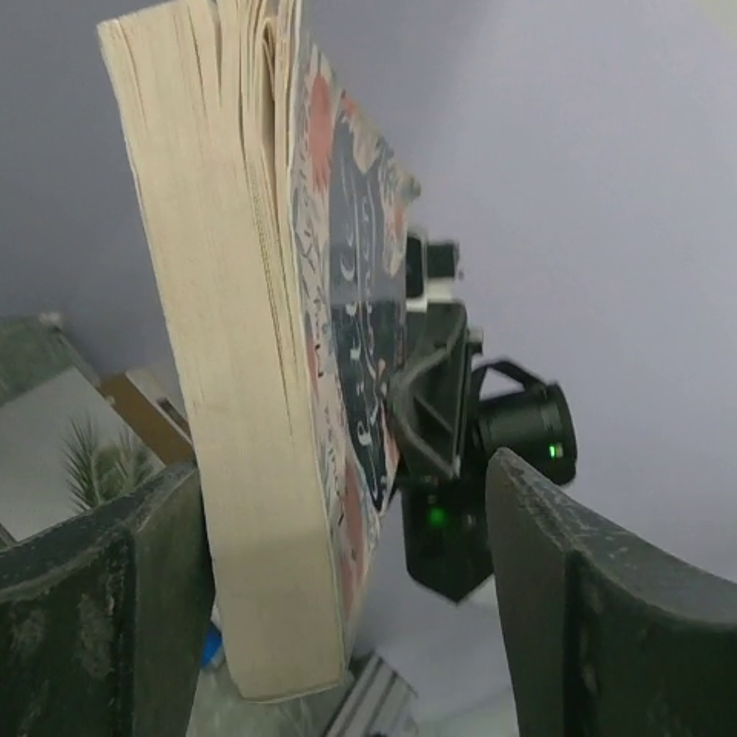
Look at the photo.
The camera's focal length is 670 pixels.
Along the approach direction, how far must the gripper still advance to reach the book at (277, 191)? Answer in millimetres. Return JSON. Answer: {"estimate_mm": 12}
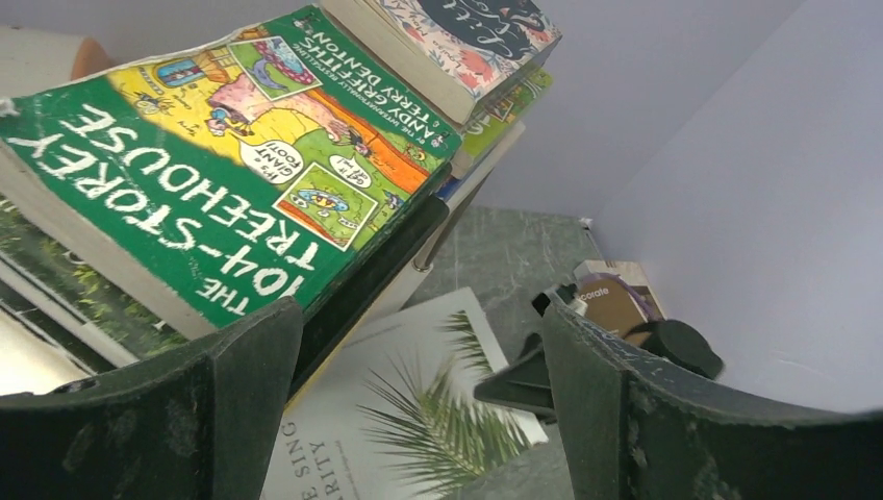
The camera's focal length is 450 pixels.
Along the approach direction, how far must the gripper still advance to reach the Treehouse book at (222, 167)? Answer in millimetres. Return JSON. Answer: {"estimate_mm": 72}
